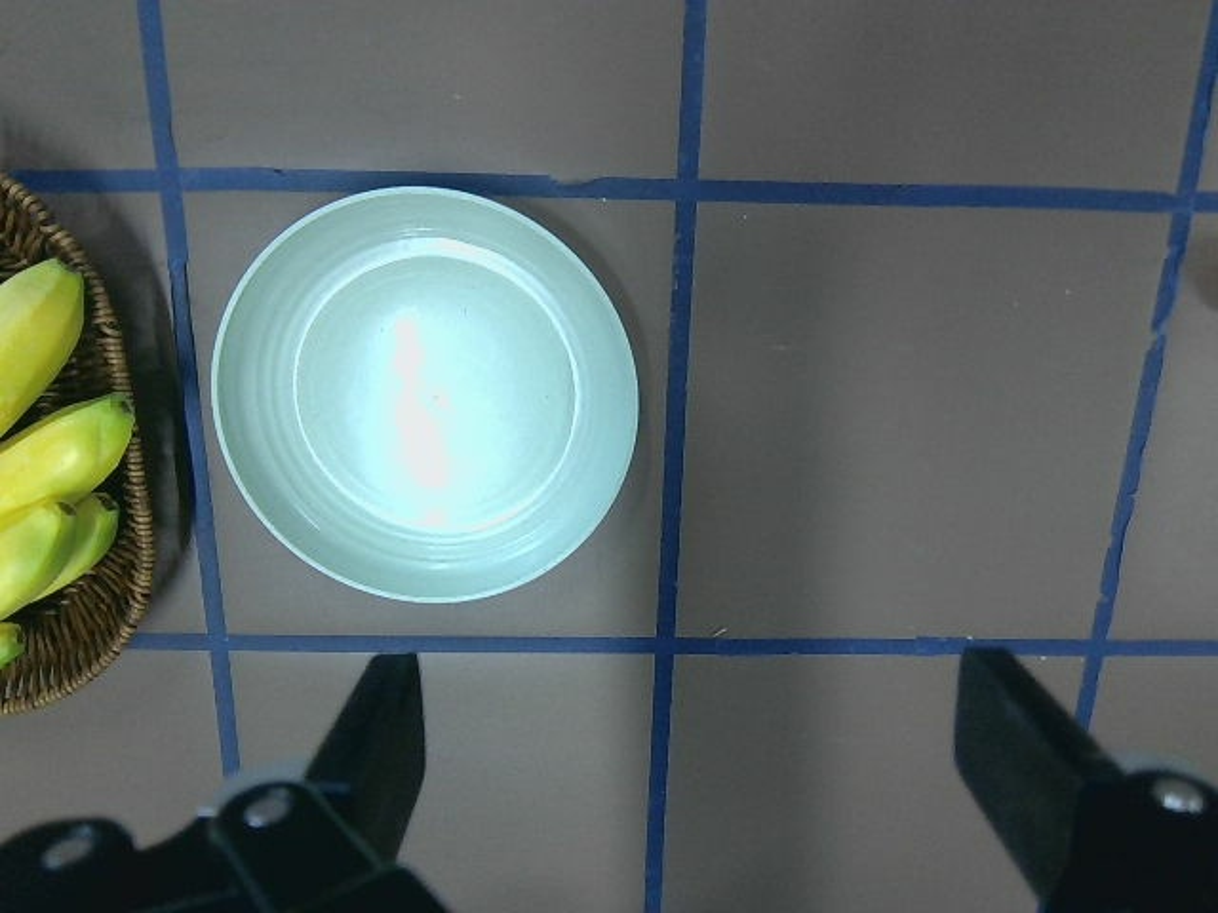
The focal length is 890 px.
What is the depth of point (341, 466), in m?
0.44
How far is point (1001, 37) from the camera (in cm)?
39.7
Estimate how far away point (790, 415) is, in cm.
44.5
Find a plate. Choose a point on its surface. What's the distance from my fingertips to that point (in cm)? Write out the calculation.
Where the fingertips would meet: at (688, 669), depth ≈ 15.9 cm
Plate: at (425, 385), depth ≈ 42.8 cm
Ahead = object depth - fingertip depth = 42.8 - 15.9 = 26.9 cm
Right of the fingertips ≈ -10.7 cm
Down from the fingertips ≈ -7.1 cm
Straight-line distance = sqrt(ahead^2 + right^2 + down^2) = sqrt(26.9^2 + (-10.7)^2 + (-7.1)^2) = 29.8 cm
